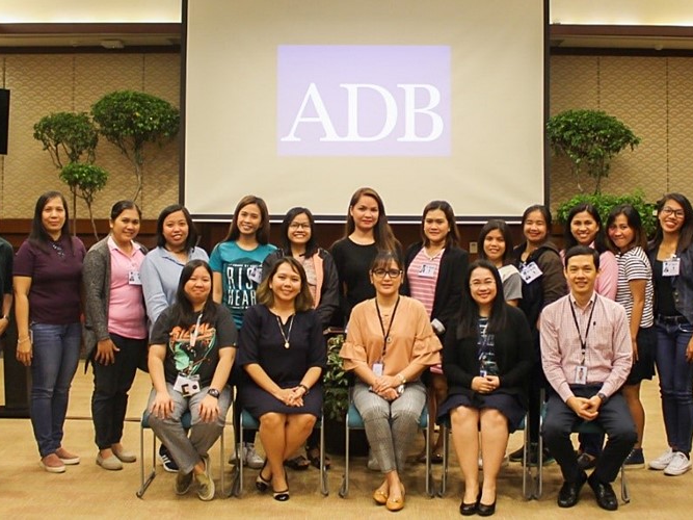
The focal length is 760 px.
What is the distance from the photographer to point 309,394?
3.68 metres

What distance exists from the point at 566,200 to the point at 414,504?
551 centimetres

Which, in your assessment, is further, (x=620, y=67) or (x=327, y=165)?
(x=620, y=67)

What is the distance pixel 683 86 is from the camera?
8.28 m

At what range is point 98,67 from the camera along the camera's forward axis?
861 centimetres

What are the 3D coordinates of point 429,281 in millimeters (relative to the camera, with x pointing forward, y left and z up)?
(4013, -442, -113)

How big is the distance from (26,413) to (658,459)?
4116 millimetres

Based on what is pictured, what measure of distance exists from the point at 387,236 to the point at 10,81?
6301 mm

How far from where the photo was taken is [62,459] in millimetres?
4285

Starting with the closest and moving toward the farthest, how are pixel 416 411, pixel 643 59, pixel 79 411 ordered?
pixel 416 411 < pixel 79 411 < pixel 643 59

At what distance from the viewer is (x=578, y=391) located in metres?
3.54

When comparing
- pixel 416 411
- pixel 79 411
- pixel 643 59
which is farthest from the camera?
pixel 643 59

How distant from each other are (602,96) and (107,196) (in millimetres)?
5624

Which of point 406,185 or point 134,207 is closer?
point 134,207

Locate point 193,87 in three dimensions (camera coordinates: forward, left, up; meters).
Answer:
(6.51, 1.29, 1.45)

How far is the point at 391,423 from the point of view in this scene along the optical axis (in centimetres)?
360

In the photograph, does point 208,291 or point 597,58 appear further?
point 597,58

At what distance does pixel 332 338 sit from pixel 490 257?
3.14 ft

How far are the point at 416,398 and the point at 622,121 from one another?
5.88 m

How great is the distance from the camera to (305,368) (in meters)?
3.76

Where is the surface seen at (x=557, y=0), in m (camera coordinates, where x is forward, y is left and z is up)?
(7.50, -2.11, 2.59)

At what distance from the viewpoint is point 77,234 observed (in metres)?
8.50

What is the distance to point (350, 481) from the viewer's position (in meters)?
3.92
